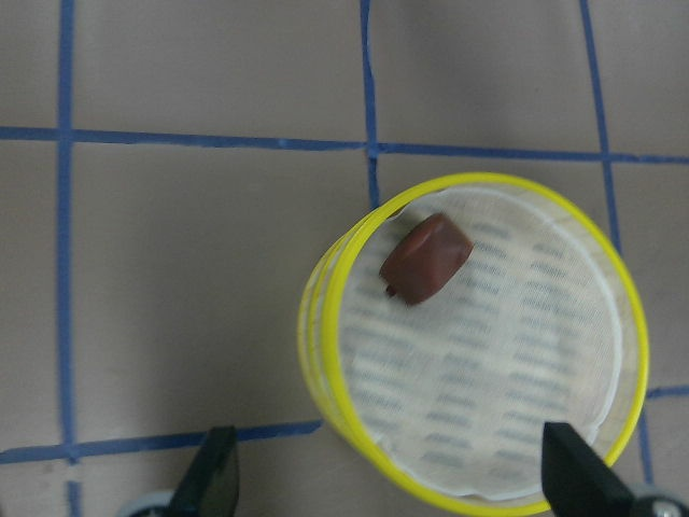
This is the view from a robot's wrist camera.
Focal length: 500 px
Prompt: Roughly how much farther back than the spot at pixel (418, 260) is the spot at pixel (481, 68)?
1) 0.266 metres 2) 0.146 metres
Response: 2

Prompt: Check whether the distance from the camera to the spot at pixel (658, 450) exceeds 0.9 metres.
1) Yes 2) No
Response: 2

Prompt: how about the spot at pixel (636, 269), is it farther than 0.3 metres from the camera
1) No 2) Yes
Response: 2

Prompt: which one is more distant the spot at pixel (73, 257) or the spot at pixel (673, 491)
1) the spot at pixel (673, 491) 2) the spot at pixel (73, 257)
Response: 1

